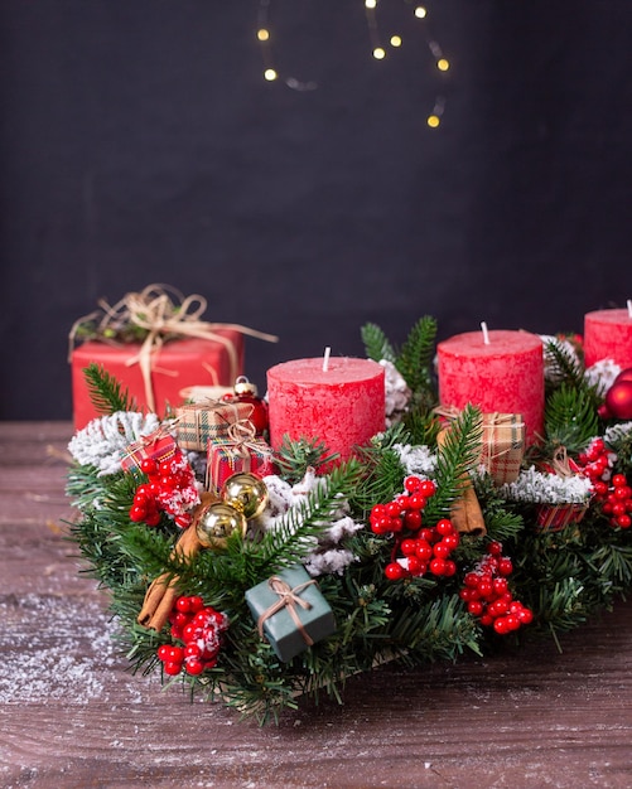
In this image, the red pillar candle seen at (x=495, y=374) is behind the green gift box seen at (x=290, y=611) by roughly 13.9 centimeters.
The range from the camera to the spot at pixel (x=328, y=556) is 71.0 centimeters.
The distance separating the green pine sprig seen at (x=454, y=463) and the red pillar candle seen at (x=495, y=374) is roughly 10.5 centimeters.
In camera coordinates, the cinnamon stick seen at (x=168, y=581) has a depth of 68.7 centimeters.
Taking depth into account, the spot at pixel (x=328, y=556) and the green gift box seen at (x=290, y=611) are 5.0 centimeters apart.
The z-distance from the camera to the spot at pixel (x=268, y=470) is 76.1 centimeters.
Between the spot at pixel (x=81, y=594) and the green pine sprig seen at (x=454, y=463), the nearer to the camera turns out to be the green pine sprig seen at (x=454, y=463).
